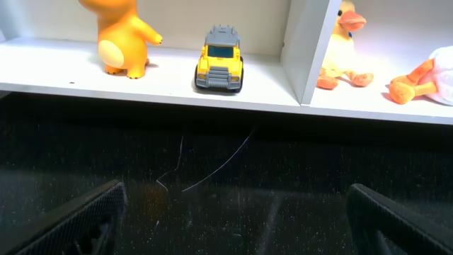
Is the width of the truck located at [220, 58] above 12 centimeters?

no

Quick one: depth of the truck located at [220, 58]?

28.4 centimeters

